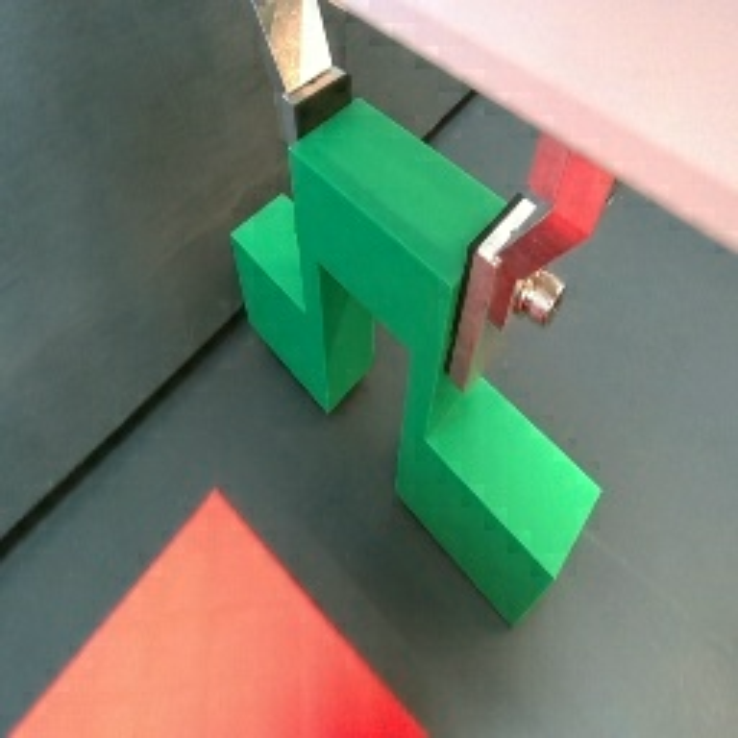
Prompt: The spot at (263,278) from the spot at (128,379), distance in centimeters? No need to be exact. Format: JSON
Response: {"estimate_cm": 7}

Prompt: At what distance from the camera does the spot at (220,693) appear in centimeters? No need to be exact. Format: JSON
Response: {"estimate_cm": 11}

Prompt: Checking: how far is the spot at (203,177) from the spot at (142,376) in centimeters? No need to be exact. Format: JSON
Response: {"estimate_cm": 8}

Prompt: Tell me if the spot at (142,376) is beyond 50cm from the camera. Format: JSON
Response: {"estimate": false}

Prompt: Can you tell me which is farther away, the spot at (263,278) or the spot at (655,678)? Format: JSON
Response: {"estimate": "spot at (263,278)"}

